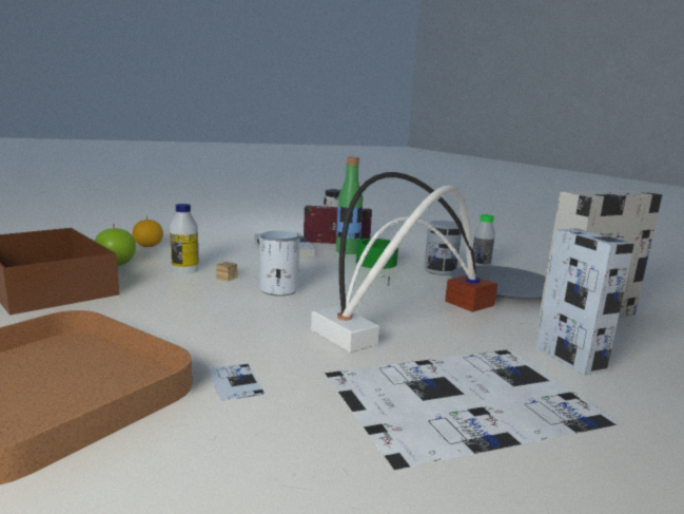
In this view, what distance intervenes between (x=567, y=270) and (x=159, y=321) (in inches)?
24.44

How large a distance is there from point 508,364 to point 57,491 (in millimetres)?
574

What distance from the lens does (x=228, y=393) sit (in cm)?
63.7

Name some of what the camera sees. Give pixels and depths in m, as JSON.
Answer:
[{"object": "bottle", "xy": [344, 203], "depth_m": 1.283}, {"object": "tray", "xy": [37, 393], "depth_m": 0.609}, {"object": "card", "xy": [235, 382], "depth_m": 0.663}]

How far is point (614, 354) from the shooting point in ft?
2.663

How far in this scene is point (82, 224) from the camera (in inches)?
58.51

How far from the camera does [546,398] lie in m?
0.667

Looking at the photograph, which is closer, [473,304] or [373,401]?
[373,401]

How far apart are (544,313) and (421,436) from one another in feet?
1.094

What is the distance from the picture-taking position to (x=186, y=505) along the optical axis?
1.483ft

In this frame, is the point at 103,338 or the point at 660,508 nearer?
the point at 660,508

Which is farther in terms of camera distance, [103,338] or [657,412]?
[103,338]

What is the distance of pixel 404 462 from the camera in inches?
20.69

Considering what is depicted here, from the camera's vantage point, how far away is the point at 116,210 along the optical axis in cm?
170.0

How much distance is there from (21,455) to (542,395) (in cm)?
58.1

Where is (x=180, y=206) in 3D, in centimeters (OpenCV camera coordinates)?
(-32.3, -10.1, 106.6)

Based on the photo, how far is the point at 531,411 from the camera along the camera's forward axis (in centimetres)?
63.5

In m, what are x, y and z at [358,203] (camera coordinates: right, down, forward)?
(0.041, -0.129, 1.286)
